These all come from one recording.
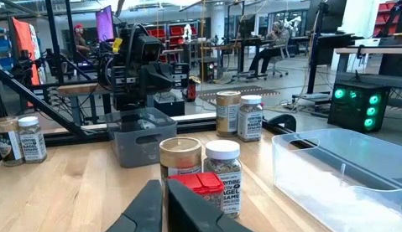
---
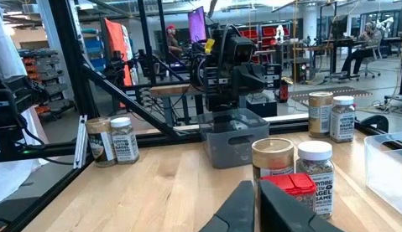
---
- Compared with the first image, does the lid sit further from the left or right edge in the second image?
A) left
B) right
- A
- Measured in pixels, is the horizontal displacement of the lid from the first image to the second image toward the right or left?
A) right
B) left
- A
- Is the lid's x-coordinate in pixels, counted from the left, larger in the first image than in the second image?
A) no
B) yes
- A
